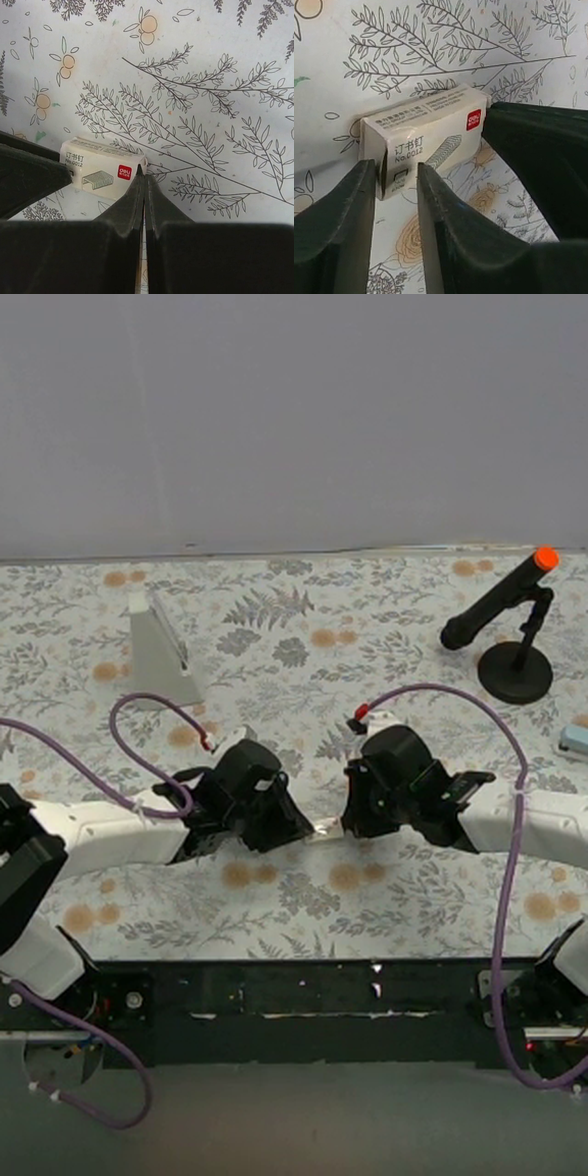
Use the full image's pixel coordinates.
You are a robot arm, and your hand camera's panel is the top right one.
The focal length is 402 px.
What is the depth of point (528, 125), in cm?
16.0
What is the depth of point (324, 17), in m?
0.126
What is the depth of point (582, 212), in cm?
16.1
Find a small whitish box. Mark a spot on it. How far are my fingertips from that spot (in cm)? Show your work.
Where the fingertips would meet: pixel (395, 171), depth ≈ 14.9 cm
Small whitish box: pixel (428, 134), depth ≈ 15.1 cm
Forward = object depth − fingertip depth = 15.1 − 14.9 = 0.2 cm
Right of the fingertips ≈ 1.2 cm
Down from the fingertips ≈ -1.4 cm
Distance = √(forward² + right² + down²) = √(0.2² + 1.2² + (-1.4)²) = 1.9 cm
